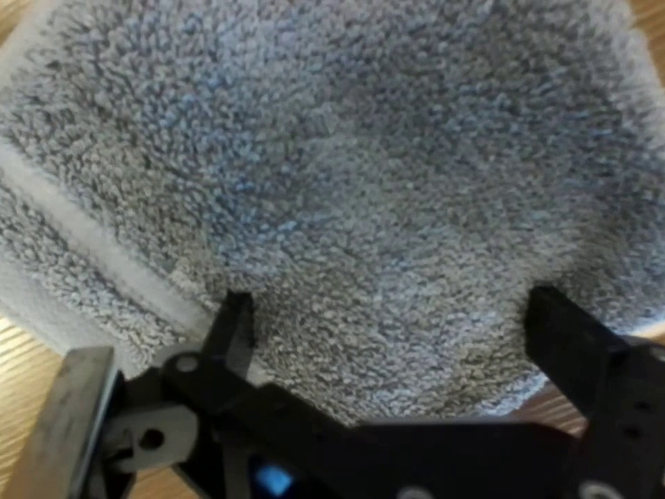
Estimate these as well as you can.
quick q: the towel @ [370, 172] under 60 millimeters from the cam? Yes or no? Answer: no
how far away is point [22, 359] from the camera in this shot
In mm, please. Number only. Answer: 184
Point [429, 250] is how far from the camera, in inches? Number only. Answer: 6
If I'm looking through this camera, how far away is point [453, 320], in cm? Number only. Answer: 17
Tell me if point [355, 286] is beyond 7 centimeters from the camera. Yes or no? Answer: yes
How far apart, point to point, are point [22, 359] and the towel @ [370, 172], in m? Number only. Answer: 0.15
